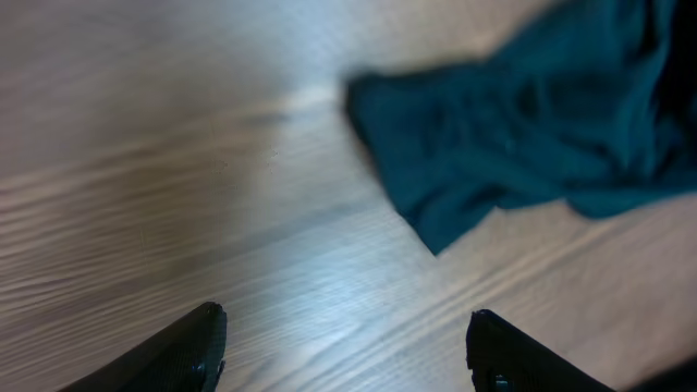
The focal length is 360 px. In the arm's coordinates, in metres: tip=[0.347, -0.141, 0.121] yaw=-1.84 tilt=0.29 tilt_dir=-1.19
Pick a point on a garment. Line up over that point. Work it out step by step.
Garment: at (558, 120)
Where the gripper would land: (299, 194)
Offset right in the picture: about 0.175 m
Offset up in the picture: about 0.044 m
Picture right, in the arm's axes = (cos(yaw), sin(yaw)) = (cos(-1.84), sin(-1.84)) = (-0.266, -0.964)
Picture up, in the arm's axes = (-sin(yaw), cos(yaw)) = (0.964, -0.266)
Move = offset right * picture right + offset up * picture up = 0.175 * (-0.266, -0.964) + 0.044 * (0.964, -0.266) = (-0.004, -0.180) m
New position = tip + move = (0.347, -0.141) + (-0.004, -0.180) = (0.343, -0.321) m
Length of the move = sqrt((-0.004)^2 + (-0.180)^2) = 0.180 m
Lined up before the move (within 0.02 m)? 0.180 >= 0.02, so no
